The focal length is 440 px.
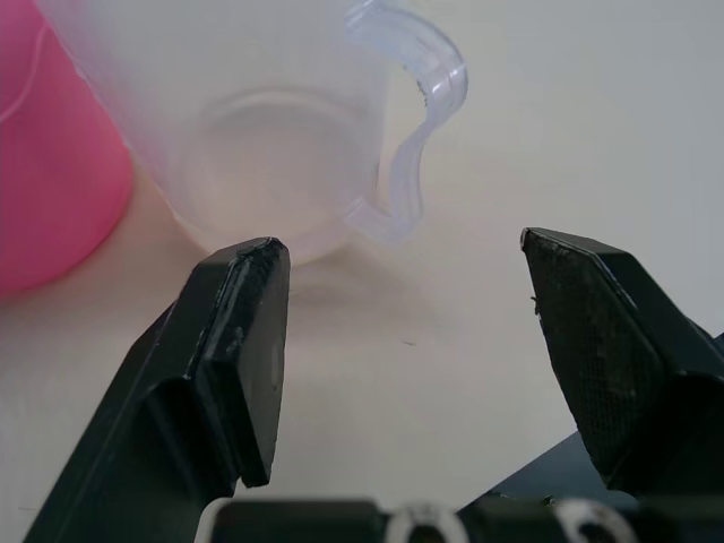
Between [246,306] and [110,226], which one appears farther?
[110,226]

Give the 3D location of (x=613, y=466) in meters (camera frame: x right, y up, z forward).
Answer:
(0.038, -0.030, 0.065)

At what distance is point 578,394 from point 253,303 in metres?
0.06

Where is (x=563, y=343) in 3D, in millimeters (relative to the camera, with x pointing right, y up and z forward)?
(37, -13, 80)

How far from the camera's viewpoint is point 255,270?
0.07 m

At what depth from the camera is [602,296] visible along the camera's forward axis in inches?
2.62

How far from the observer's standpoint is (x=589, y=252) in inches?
2.84

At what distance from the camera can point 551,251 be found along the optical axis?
0.09 metres

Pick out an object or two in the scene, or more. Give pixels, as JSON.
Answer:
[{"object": "cup", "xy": [282, 136]}]

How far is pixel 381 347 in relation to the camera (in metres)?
0.16

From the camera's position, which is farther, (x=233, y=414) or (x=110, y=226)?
(x=110, y=226)

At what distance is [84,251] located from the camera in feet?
0.58

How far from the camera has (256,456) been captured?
65 mm

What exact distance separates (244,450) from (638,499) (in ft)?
0.19

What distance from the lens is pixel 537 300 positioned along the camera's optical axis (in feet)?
0.30

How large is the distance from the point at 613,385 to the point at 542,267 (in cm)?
3.1
